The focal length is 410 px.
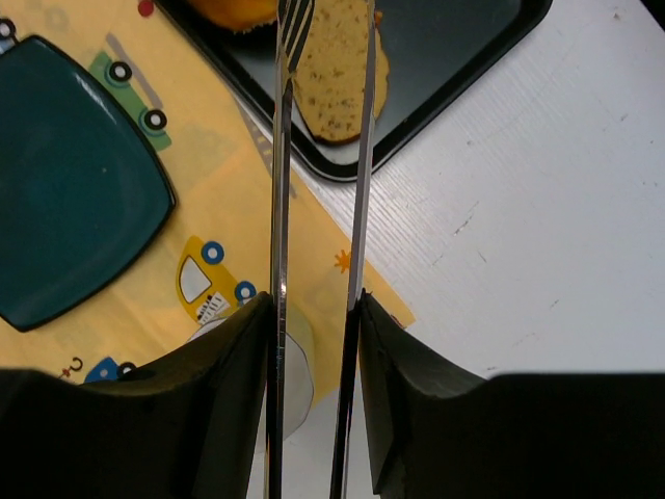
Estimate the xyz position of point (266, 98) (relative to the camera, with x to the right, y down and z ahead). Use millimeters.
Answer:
(-53, -126, 325)

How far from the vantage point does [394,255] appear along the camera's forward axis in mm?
343

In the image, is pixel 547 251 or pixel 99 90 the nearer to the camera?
pixel 99 90

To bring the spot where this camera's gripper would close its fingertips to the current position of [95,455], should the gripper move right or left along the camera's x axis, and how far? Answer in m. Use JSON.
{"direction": "left", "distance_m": 0.020}

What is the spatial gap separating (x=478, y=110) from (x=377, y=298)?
6.97 inches

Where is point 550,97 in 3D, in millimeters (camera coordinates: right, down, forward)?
(180, -131, 334)

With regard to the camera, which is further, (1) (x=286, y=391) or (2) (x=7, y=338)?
(2) (x=7, y=338)

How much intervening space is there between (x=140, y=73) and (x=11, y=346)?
0.838 ft

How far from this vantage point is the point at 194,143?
0.33 m

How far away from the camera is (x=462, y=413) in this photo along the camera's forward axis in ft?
0.14

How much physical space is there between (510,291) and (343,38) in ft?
0.81

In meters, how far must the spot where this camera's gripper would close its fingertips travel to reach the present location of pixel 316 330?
0.20

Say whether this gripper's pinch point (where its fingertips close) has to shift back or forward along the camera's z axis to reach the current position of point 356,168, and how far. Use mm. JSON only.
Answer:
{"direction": "forward", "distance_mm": 179}

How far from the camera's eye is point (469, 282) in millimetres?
347

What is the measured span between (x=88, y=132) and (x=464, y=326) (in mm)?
343

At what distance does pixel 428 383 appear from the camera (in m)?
0.07

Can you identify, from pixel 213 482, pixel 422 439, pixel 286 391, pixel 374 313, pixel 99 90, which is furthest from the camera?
pixel 99 90

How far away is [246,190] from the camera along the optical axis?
33.5 cm

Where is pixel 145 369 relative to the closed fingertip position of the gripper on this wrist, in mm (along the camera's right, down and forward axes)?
(-30, 6, -71)

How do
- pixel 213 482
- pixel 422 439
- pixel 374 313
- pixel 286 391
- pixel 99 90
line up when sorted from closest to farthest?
pixel 422 439 → pixel 213 482 → pixel 374 313 → pixel 286 391 → pixel 99 90

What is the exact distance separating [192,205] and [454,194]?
0.22 m

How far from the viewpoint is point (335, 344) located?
1.143 feet

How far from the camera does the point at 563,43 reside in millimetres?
330

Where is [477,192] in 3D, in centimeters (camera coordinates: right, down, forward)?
(12.1, -5.3, 34.0)

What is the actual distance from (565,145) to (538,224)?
0.07m

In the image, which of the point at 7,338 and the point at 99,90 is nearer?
the point at 99,90

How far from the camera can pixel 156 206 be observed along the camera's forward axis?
1.032ft
